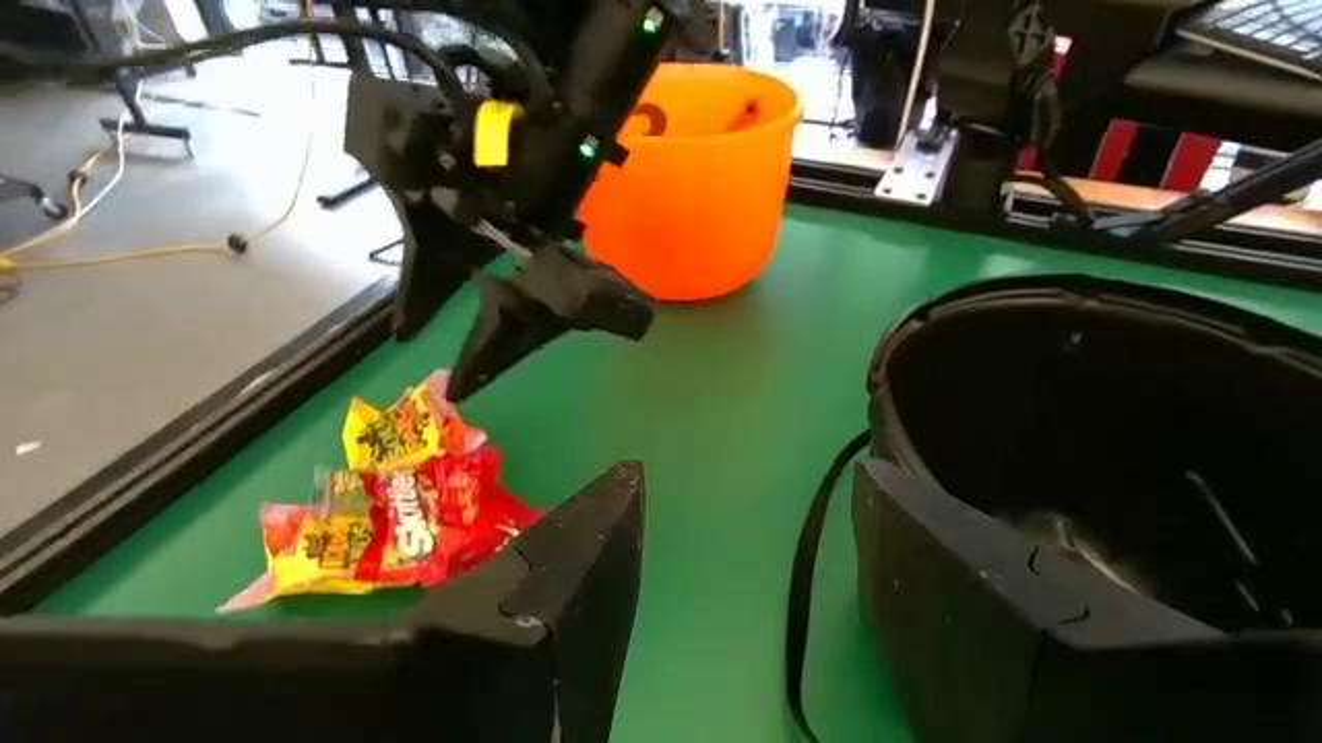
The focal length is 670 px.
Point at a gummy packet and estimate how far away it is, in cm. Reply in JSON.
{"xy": [401, 434], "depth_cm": 37.2}
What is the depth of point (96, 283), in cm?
213.2
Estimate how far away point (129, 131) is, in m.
3.111
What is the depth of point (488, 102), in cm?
27.6
